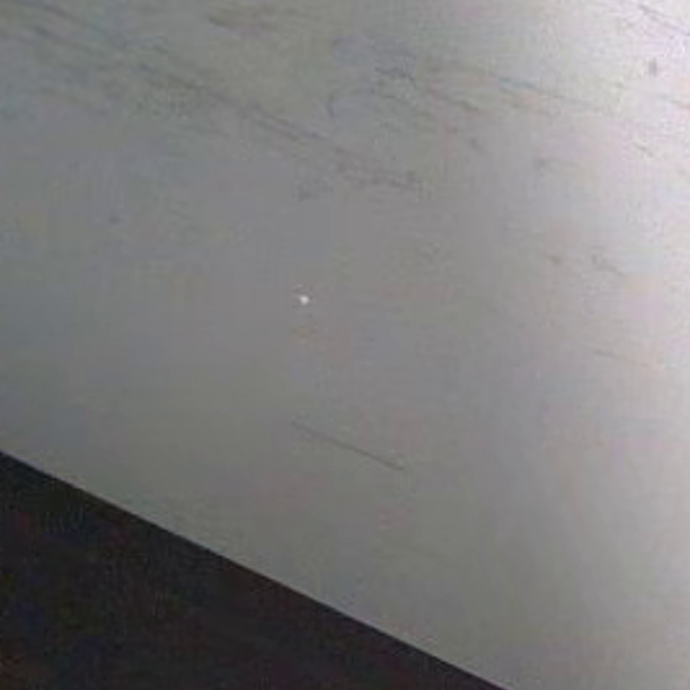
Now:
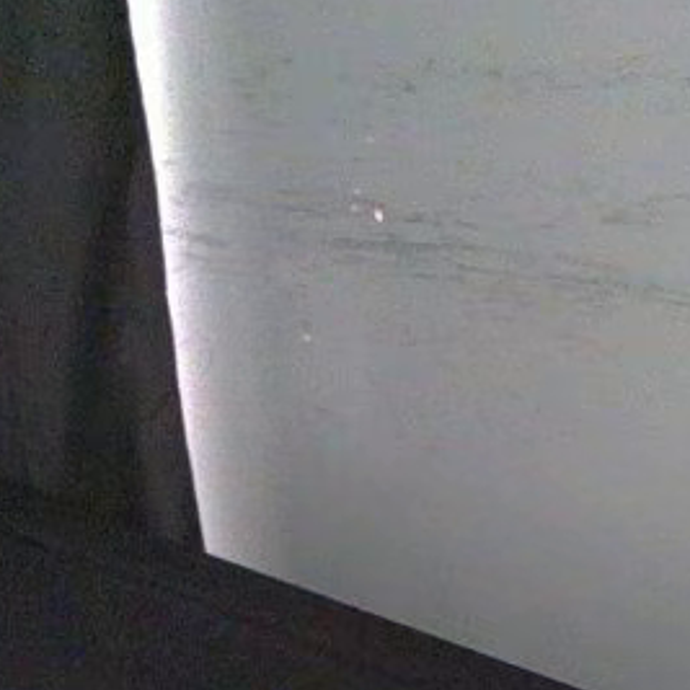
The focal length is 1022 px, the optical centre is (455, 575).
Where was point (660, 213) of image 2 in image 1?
[269, 24]
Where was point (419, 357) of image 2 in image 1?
out of view
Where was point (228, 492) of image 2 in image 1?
out of view
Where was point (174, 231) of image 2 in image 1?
out of view
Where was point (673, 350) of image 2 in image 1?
[264, 180]
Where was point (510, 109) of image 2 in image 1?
out of view
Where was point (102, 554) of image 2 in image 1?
out of view
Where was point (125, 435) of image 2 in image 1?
out of view
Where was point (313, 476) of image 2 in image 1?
out of view
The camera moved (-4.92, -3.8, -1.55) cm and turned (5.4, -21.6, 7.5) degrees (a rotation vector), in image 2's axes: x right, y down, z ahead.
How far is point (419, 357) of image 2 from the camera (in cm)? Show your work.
Match in image 1: out of view, so can't triangulate
Depth by eye ~ 86.8 cm
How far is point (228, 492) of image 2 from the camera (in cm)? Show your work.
Match in image 1: out of view, so can't triangulate
Depth by eye ~ 108.4 cm
